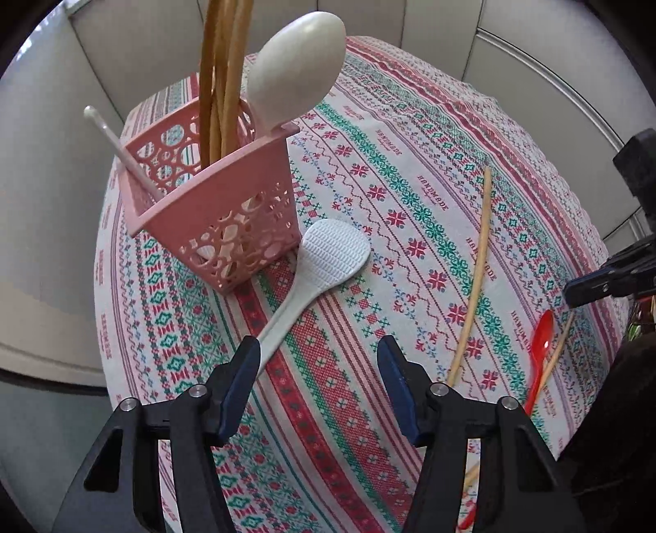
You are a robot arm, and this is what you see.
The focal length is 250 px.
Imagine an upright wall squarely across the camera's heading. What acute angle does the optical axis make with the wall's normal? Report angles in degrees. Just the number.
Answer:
66
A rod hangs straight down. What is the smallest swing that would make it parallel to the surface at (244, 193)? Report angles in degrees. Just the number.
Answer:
11
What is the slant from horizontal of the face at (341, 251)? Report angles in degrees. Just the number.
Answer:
8
